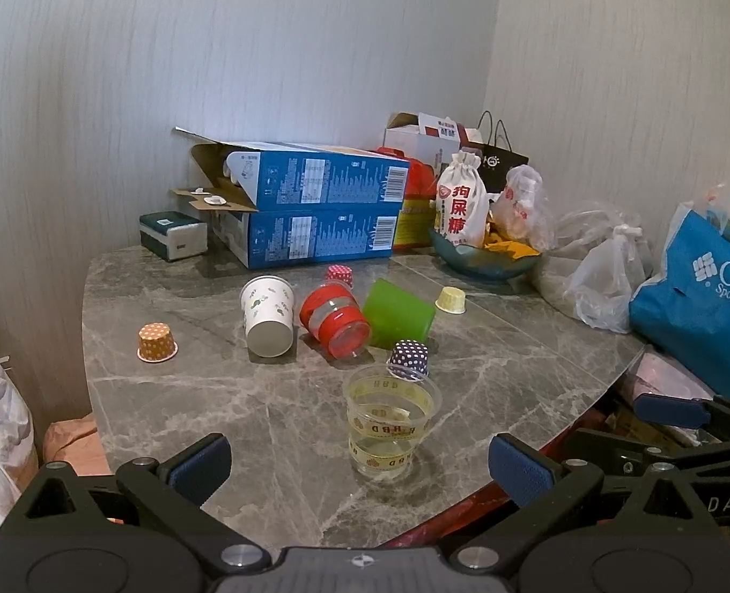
Operator: Where in the image can you see the grey marble table?
Robot: 230,394
Operator: How far does the camera sit from the spot at pixel 324,34?
Robot: around 807 mm
Operator: Find the snack bowl. Give the pixel, then the depth in mm.
Robot: 485,258, 732 mm
Operator: Am I right that the green cup is closer to the camera than the spot at pixel 643,456, or not? Reply YES or NO.
Robot: NO
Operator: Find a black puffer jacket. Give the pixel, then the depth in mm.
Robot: There isn't a black puffer jacket in this view.
Operator: Give a pixel on a white paper cup, and its distance along the optical axis in mm.
Robot: 266,314, 428 mm
Operator: Say which is nearer to the lens: the spot at pixel 258,496 or the spot at pixel 117,154.
Robot: the spot at pixel 258,496
